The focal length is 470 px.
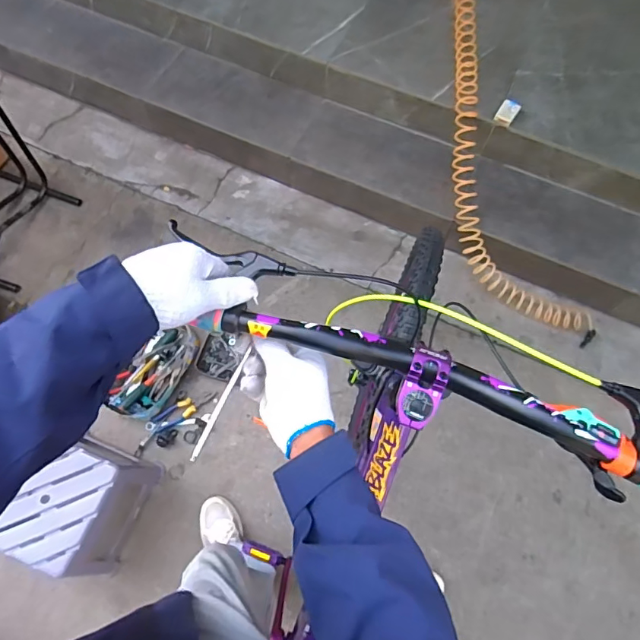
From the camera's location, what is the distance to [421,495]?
1.334m

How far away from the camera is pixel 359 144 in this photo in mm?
1565

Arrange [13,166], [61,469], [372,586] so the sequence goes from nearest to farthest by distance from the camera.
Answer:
[372,586] < [61,469] < [13,166]

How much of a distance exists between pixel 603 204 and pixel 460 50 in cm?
68.0

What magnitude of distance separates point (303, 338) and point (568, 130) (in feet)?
4.582

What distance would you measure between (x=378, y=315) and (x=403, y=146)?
1.904 feet

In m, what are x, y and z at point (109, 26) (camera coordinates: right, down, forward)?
(-0.742, -1.035, 1.619)

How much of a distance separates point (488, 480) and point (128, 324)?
1248 millimetres

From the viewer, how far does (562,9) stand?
157.4 cm

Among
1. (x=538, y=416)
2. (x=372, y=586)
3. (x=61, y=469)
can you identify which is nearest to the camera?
(x=372, y=586)

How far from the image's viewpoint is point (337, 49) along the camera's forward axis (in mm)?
1522

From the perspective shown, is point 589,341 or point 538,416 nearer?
point 538,416

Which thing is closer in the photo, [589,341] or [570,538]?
[570,538]

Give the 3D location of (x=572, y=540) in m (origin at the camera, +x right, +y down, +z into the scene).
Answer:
(0.668, 0.581, 1.276)

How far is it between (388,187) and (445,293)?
1.300 feet

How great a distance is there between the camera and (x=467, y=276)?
1.565 m

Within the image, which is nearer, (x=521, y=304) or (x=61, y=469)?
(x=61, y=469)

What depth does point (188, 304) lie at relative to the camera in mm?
418

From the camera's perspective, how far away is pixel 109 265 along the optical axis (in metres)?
0.373

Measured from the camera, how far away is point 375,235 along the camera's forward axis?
1.612 metres

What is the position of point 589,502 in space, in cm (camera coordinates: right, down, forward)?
(72.5, 49.0, 129.3)

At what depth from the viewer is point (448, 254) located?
1.595 metres

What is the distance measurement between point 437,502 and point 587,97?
135.0cm
